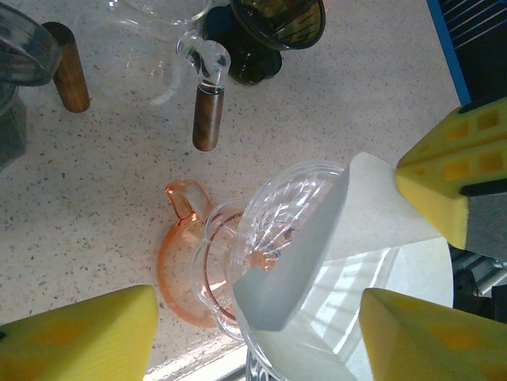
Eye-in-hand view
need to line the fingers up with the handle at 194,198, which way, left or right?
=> Left.
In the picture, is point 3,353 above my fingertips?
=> No.
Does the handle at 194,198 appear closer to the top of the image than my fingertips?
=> Yes.
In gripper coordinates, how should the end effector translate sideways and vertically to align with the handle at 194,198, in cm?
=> 4 cm to the left, then 3 cm down.
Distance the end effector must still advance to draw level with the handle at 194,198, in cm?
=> 12 cm.
